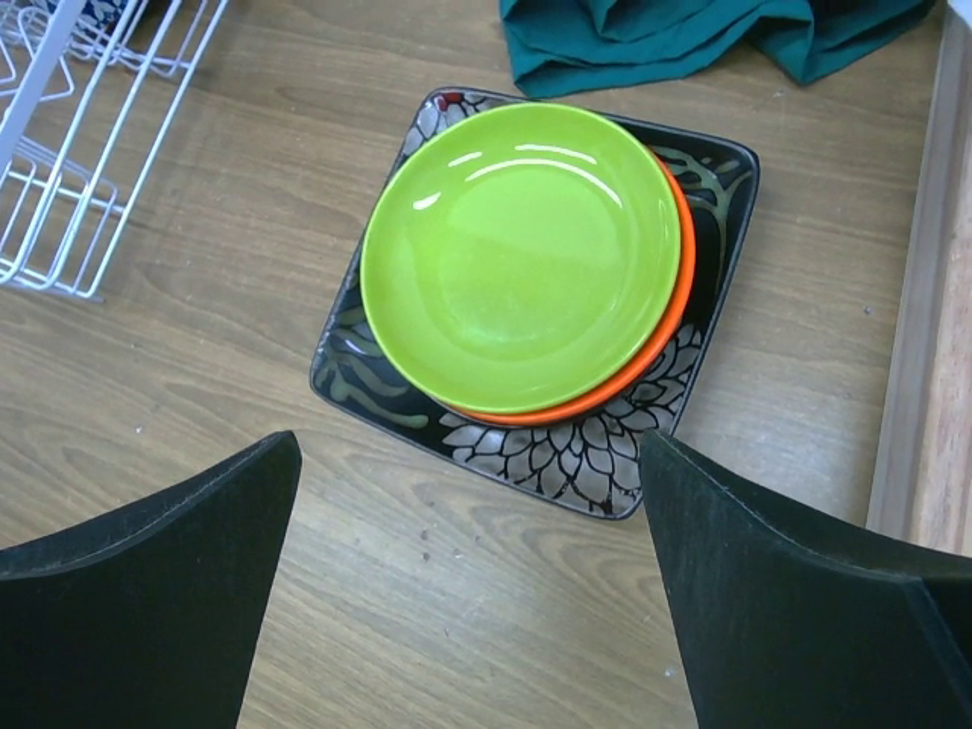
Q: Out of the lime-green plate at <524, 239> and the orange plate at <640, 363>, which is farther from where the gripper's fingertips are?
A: the lime-green plate
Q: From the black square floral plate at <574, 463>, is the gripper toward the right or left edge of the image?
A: left
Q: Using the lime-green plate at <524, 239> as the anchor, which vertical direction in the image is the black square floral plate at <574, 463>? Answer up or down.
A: down
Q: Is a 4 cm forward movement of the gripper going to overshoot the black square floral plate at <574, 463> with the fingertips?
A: no
